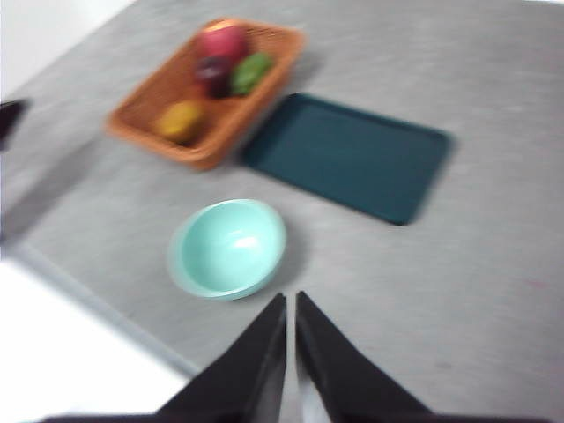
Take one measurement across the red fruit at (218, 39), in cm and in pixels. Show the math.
Physical size: about 8.1 cm
Edge pixels: (200, 33), (248, 49)
Size in pixels = sqrt((248 - 200)^2 + (49 - 33)^2) = 51 px
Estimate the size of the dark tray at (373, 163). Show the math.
Physical size: about 26.0 cm
Edge pixels: (267, 120), (430, 182)
Size in pixels = sqrt((430 - 267)^2 + (182 - 120)^2) = 174 px
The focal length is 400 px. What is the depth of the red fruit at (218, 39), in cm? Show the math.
Depth = focal length * physical size / size in pixels = 400 * 8.1 / 51 = 63.5 cm
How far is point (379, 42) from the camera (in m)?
0.699
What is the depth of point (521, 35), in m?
0.657
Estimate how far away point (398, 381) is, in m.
0.385
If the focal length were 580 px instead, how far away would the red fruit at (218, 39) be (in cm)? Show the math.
Depth = focal length * physical size / size in pixels = 580 * 8.1 / 51 = 92.1 cm
